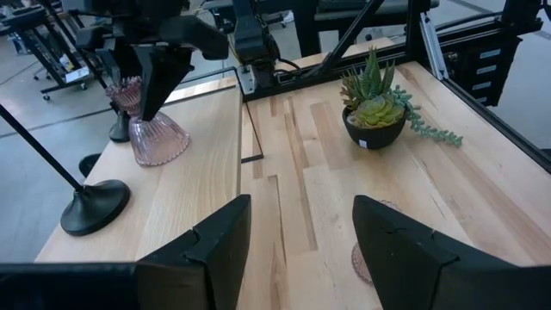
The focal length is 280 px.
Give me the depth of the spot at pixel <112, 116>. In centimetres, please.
279.1 centimetres
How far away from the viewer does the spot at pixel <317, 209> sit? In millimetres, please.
405 millimetres
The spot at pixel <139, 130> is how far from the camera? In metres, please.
0.317 metres
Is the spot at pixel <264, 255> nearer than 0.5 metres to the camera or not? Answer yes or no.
yes
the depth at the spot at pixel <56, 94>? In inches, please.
146.8 inches
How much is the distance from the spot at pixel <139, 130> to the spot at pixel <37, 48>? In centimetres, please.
432.9 centimetres
